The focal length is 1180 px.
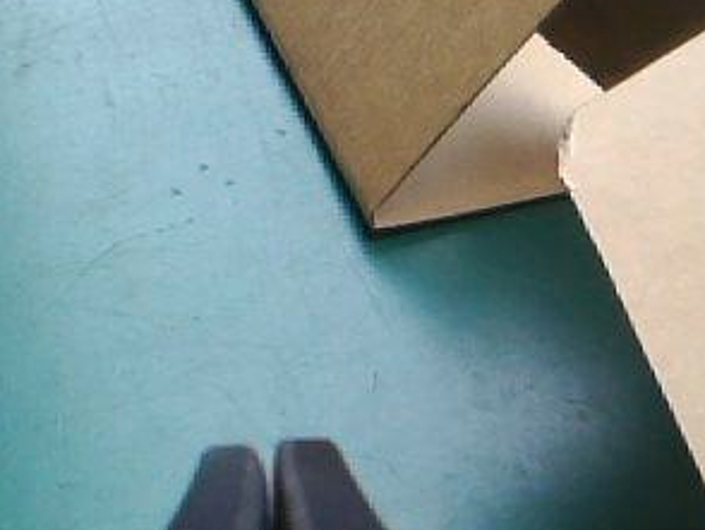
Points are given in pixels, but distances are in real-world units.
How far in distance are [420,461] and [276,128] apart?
131 mm

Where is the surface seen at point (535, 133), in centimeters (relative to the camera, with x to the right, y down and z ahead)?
(5.9, -4.3, 38.6)

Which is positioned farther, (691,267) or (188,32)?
(188,32)

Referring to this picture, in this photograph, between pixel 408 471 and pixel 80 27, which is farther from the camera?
pixel 80 27

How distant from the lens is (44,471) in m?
0.288

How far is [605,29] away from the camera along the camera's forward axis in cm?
35.1

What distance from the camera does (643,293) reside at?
22.6cm

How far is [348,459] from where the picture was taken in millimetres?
298

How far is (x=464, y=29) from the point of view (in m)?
0.328

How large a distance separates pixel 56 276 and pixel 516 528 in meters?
0.142

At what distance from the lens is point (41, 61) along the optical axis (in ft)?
1.299

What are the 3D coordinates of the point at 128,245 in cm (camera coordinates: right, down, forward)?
(-6.5, -0.6, 34.1)

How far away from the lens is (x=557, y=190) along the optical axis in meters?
0.367

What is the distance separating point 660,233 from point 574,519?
0.091 meters

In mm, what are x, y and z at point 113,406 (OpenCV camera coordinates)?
(-61, 37, 303)

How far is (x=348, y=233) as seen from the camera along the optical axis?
0.350m

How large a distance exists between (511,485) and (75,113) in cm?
18.4

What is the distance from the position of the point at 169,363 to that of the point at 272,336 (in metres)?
0.029

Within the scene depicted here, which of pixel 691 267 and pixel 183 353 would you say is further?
pixel 183 353

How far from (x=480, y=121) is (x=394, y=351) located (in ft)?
0.331

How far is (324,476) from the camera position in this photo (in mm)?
108
